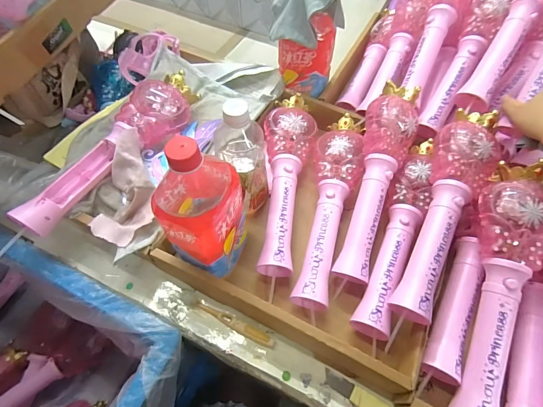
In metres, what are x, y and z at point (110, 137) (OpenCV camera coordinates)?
(-0.228, -0.095, 0.468)

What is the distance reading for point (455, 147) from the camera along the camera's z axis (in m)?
0.421

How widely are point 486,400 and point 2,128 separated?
0.727 meters

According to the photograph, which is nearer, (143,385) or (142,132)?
(143,385)

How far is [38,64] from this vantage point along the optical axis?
0.438m

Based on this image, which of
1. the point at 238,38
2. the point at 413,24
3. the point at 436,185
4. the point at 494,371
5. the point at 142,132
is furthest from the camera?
the point at 238,38

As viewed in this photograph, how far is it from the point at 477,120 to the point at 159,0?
0.812 metres

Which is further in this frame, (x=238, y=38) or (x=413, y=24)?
(x=238, y=38)

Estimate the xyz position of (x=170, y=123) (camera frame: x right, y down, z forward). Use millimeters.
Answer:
(-157, -126, 507)

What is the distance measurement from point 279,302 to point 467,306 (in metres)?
0.237

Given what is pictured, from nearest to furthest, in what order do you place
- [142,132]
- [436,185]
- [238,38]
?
[436,185]
[142,132]
[238,38]

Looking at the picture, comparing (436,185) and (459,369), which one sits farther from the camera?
(436,185)

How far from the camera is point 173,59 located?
1.973 feet

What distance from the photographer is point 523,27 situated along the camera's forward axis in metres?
0.450

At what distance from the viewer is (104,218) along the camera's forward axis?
442mm

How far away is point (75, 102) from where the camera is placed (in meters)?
0.584

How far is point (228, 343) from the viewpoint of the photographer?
0.413m

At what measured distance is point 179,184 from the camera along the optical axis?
1.259 feet

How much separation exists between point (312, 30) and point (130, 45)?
1.103 ft

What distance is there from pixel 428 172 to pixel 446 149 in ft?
0.144

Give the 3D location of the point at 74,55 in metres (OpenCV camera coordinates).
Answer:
(-0.316, -0.239, 0.530)

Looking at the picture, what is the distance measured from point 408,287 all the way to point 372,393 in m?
0.134

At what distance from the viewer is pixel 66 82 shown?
55.5cm
